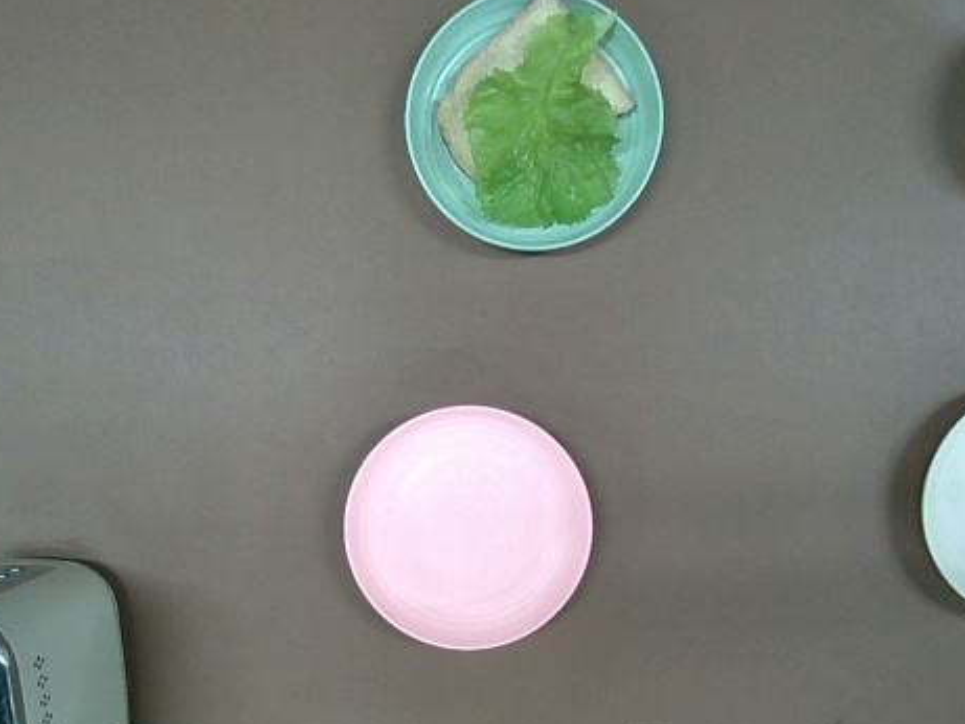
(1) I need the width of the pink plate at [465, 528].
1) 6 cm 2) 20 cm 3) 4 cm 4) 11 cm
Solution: 2)
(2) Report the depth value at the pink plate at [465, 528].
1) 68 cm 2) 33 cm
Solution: 1)
